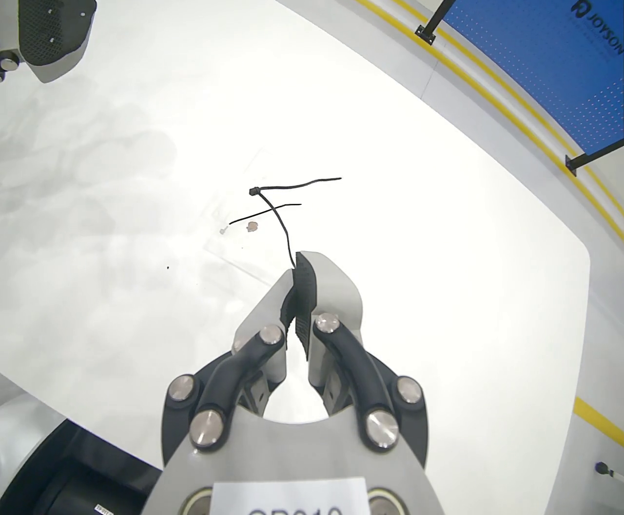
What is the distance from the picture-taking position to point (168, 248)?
23.4cm

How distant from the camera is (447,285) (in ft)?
1.027

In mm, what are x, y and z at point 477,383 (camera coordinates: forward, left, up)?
(284, -217, -184)

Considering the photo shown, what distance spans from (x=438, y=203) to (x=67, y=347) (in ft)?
1.524

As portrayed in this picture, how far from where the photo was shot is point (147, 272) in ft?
0.730

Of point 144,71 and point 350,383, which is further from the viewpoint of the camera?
point 144,71

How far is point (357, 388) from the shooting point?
63 mm

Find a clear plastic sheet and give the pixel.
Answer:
(229, 243)

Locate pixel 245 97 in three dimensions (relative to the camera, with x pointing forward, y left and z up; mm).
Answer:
(306, 84, 189)

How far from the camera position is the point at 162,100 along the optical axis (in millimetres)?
271

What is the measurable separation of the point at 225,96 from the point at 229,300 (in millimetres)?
254

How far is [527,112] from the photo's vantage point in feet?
5.480

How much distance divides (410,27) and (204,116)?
6.698ft

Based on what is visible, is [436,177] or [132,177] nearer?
[132,177]

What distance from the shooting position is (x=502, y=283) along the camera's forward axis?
340mm

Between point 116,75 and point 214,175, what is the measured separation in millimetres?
173

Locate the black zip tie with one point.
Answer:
(284, 228)

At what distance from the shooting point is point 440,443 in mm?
251

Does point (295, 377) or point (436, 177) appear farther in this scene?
point (436, 177)
